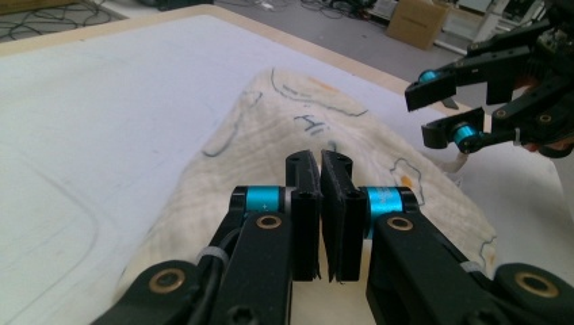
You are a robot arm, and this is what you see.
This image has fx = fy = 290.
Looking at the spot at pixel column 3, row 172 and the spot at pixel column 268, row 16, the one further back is the spot at pixel column 268, row 16.
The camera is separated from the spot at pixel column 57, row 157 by 197 mm.
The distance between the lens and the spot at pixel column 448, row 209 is 184 mm.
